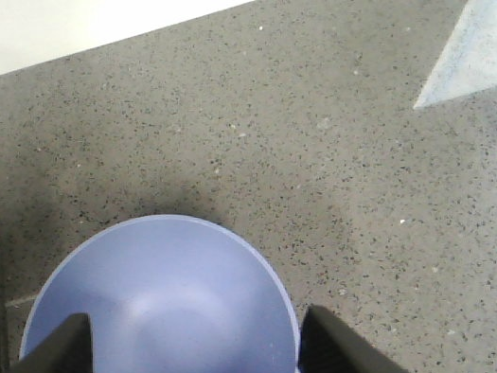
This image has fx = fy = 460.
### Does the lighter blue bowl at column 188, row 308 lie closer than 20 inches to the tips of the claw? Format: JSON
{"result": true}

